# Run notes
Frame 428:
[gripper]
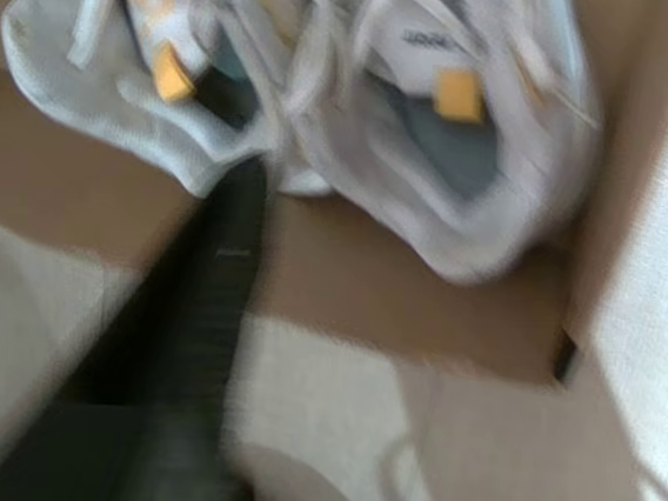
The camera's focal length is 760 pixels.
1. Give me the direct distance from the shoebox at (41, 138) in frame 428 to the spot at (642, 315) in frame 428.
11.8 in
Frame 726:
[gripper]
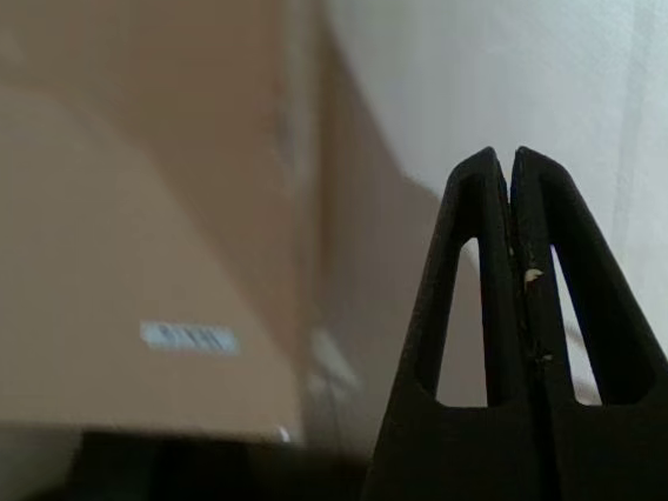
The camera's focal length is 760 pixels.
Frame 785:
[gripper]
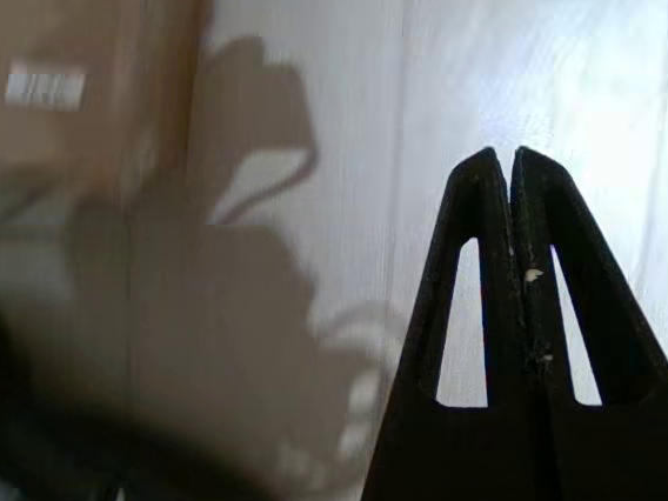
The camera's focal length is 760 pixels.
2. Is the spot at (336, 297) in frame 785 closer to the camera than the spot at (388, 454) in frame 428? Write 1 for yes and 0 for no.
0
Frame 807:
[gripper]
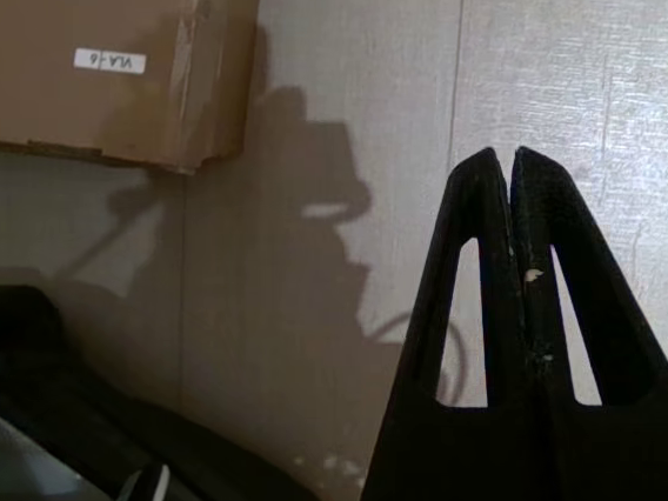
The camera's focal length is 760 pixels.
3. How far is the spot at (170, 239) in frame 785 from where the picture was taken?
24.1 in
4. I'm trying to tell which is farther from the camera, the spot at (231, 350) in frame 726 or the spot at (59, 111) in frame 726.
the spot at (231, 350) in frame 726
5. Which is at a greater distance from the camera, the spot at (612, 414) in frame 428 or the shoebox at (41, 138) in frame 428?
the spot at (612, 414) in frame 428
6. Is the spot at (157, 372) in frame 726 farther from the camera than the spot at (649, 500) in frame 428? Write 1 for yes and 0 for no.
0
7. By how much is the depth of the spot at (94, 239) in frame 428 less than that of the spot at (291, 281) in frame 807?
12.8 in
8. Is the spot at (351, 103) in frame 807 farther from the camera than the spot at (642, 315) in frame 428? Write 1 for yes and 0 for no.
1
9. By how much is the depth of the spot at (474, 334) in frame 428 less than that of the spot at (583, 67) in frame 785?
11.1 in
